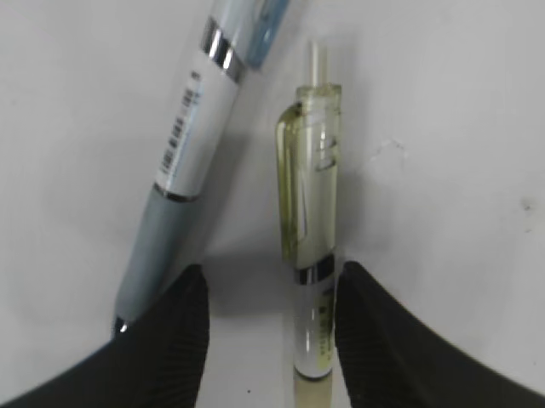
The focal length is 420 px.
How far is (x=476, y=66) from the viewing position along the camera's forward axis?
0.11 meters

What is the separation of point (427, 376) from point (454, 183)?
6.5cm

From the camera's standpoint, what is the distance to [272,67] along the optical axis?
10.4 centimetres

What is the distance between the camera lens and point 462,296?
13.0 centimetres

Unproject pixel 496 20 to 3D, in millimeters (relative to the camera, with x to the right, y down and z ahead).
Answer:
(54, -41, 103)

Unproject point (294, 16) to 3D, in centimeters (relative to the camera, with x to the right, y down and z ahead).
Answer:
(0.5, -4.1, 10.0)

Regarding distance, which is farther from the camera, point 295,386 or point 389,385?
point 295,386

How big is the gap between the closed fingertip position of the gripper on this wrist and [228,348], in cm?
3.1

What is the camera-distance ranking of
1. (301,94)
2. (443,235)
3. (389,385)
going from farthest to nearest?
(443,235) > (301,94) > (389,385)

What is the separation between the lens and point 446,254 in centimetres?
12.5

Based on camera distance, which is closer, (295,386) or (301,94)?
(301,94)

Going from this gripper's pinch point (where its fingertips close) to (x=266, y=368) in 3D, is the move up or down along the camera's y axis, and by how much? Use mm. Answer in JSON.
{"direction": "down", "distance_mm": 33}

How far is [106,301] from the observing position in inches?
4.90

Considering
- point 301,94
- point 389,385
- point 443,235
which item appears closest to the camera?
point 389,385

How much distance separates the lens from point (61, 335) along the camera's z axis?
0.13 metres

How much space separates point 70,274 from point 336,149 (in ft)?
0.27

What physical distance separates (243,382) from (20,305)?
7.2cm

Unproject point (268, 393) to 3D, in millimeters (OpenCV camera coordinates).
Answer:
(-2, 68, 139)

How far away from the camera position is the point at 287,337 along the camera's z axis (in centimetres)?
13.2

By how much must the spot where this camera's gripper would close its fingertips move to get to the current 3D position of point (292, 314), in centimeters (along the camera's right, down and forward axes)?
(0.7, 1.4, 0.8)

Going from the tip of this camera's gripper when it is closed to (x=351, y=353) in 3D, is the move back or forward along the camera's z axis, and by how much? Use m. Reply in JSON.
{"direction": "back", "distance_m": 0.018}

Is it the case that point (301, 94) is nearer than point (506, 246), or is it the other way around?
point (301, 94)

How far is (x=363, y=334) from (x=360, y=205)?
38 millimetres

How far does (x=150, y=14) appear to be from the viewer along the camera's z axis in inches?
3.86

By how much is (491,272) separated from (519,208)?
0.02m

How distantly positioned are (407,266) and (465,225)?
20 millimetres

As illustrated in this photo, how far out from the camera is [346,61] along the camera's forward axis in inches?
4.11
